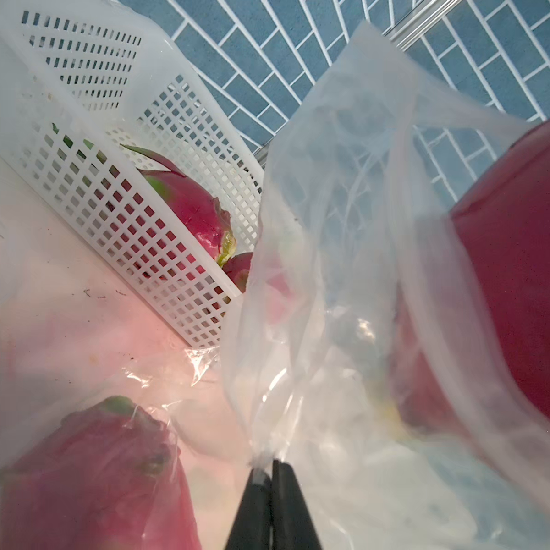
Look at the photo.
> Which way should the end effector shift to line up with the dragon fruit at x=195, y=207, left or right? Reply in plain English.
The lateral correction needed for the dragon fruit at x=195, y=207 is to the left.
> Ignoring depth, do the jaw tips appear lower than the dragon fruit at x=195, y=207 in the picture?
Yes.
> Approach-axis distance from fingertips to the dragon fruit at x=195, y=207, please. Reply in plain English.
The forward offset of the dragon fruit at x=195, y=207 from the gripper's fingertips along the gripper's pointing direction is 199 millimetres.
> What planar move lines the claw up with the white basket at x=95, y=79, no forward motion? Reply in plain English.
Lining the jaws up with the white basket requires a translation of 175 millimetres to the left and 129 millimetres up.
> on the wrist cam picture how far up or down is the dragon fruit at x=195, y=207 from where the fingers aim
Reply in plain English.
The TCP, moving up or down in the tool frame to center on the dragon fruit at x=195, y=207, needs to go 32 millimetres up.
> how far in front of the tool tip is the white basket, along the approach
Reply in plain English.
Measured along the approach axis, the fingertips are short of the white basket by 304 millimetres.
